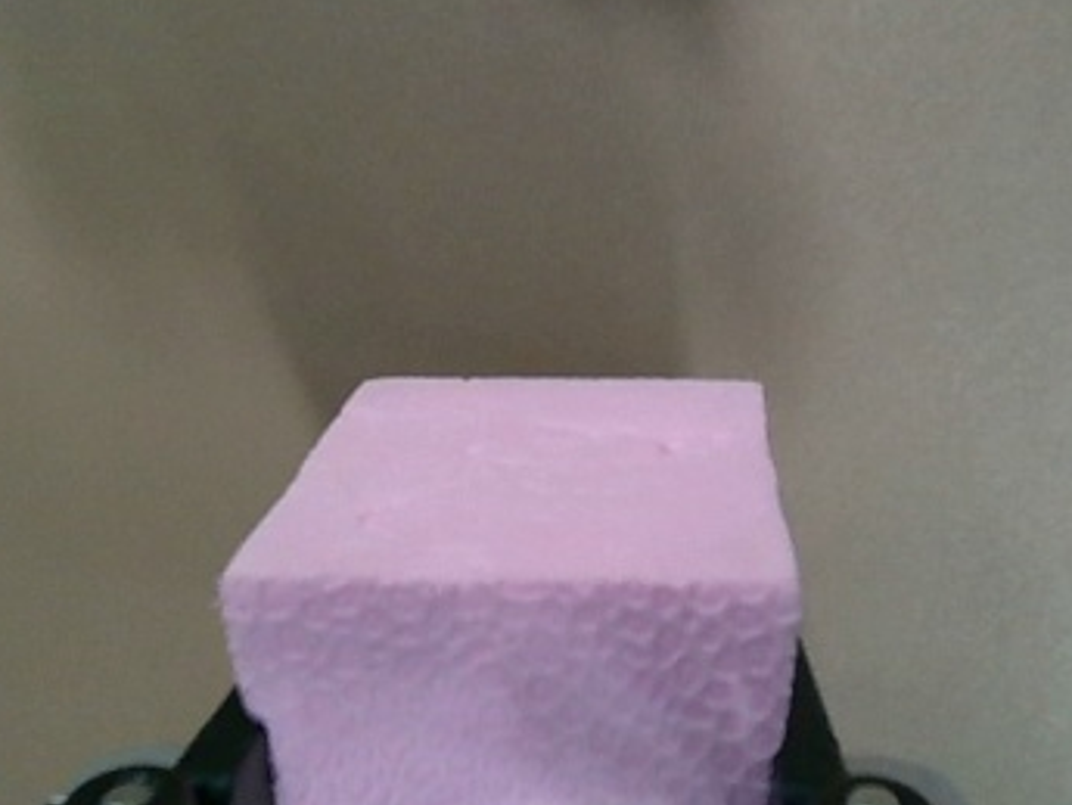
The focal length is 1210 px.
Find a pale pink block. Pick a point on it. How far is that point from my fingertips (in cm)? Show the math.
Where the fingertips would meet: pixel (536, 729), depth ≈ 16.4 cm
Pale pink block: pixel (511, 616), depth ≈ 12.1 cm
Forward = object depth - fingertip depth = 12.1 - 16.4 = -4.3 cm
Right of the fingertips ≈ 0.0 cm
Down from the fingertips ≈ -2.8 cm
Total distance = sqrt(forward^2 + right^2 + down^2) = sqrt((-4.3)^2 + 0.0^2 + (-2.8)^2) = 5.1 cm
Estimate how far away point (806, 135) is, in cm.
21.1
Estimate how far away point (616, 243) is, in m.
0.220
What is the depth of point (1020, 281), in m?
0.208
